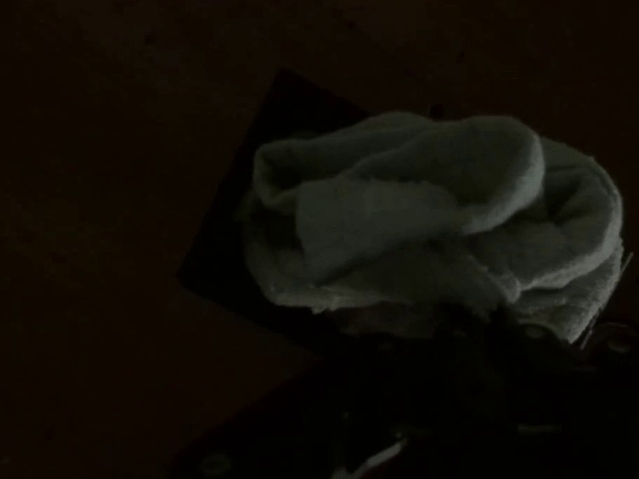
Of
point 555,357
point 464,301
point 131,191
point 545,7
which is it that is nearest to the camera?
point 555,357

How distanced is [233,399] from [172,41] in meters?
0.21

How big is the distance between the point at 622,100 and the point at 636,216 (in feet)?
0.22

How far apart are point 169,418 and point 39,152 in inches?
6.91

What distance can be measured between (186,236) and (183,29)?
0.12m

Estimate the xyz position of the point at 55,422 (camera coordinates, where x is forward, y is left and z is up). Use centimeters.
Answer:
(33.8, 16.2, -11.3)

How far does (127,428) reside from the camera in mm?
334

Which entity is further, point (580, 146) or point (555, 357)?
point (580, 146)

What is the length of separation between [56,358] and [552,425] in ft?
1.03

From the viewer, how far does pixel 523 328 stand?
0.13 meters

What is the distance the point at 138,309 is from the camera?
0.32 metres

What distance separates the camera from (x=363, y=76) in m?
0.29

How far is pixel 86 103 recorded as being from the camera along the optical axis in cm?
31.1

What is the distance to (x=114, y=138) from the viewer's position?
12.29 inches

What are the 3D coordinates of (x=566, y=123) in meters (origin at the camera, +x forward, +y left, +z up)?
(0.286, -0.143, 0.067)

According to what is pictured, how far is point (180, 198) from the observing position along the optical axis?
1.027ft

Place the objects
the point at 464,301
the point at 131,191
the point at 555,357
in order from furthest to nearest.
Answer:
the point at 131,191 → the point at 464,301 → the point at 555,357

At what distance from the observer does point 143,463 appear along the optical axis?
0.34 meters

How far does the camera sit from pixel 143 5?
301mm

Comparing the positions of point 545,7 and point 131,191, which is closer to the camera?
point 545,7

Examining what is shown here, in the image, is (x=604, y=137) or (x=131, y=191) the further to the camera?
(x=131, y=191)

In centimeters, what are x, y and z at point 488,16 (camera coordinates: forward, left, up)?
(28.3, -9.5, 12.6)

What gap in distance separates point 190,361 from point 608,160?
277 mm
